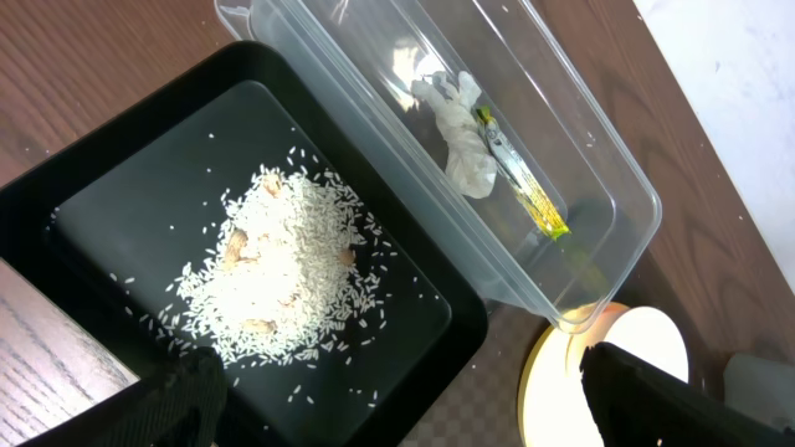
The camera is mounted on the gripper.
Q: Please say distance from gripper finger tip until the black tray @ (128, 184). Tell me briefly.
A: Something like 244 mm.
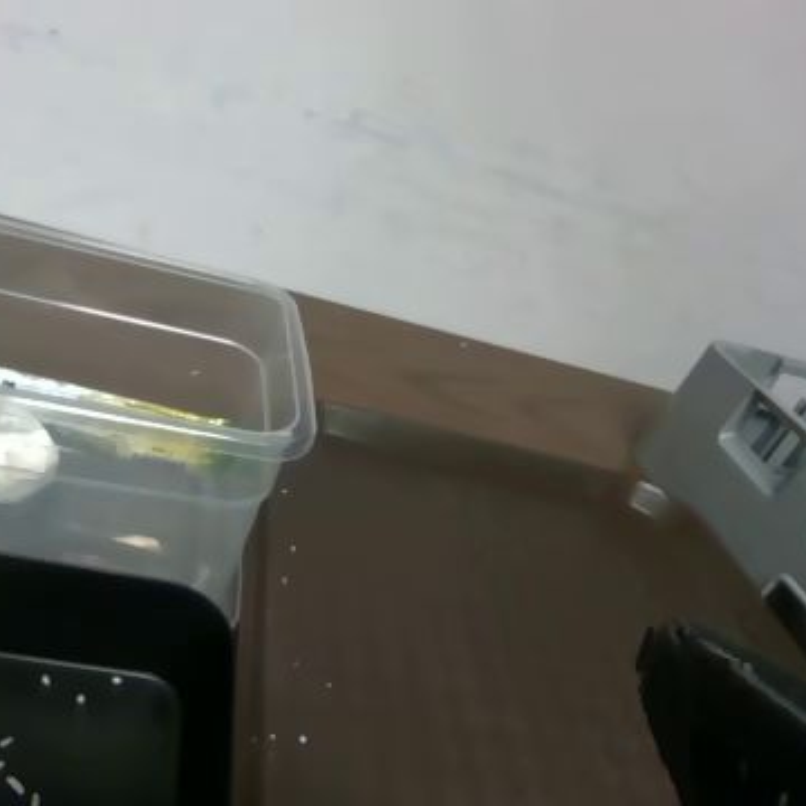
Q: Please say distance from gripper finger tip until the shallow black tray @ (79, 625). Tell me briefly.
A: Something like 191 mm.
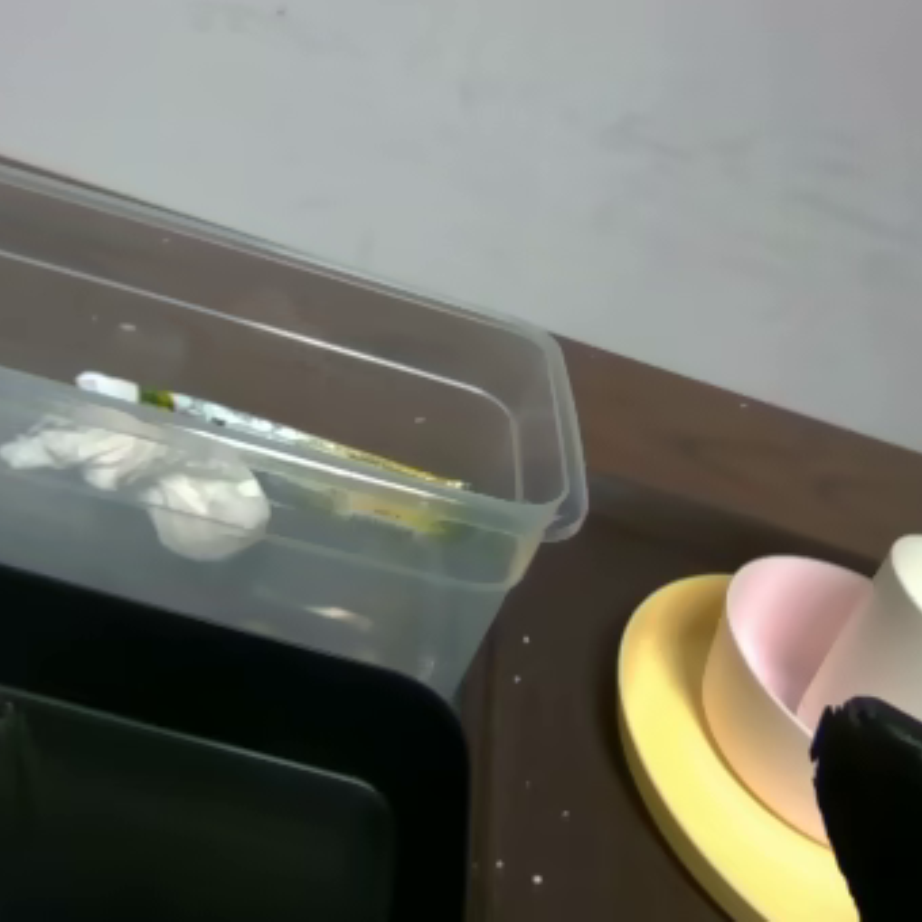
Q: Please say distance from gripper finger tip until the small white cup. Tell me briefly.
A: Something like 252 mm.
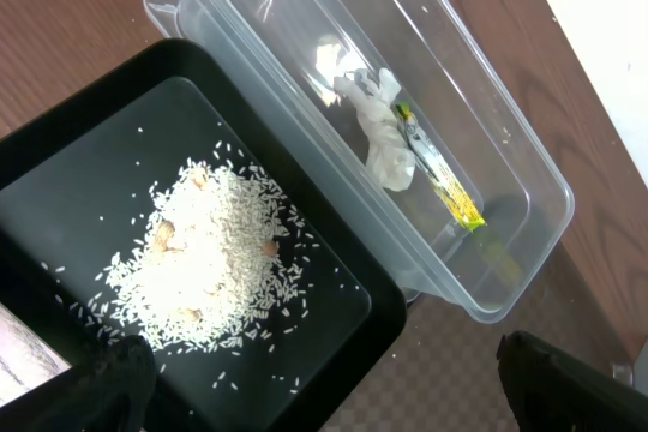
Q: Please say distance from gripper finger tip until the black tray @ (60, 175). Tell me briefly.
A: Something like 244 mm.
